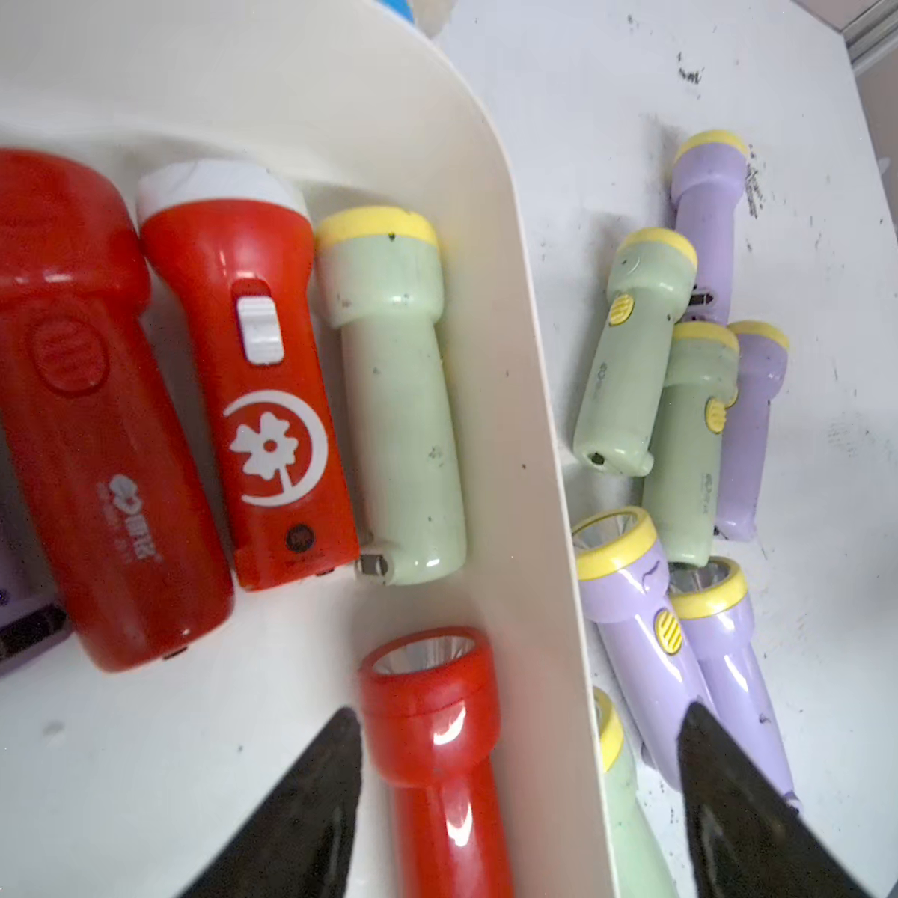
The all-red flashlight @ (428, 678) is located 7 centimetres from the end effector's fingertips.
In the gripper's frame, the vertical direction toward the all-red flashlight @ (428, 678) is down.
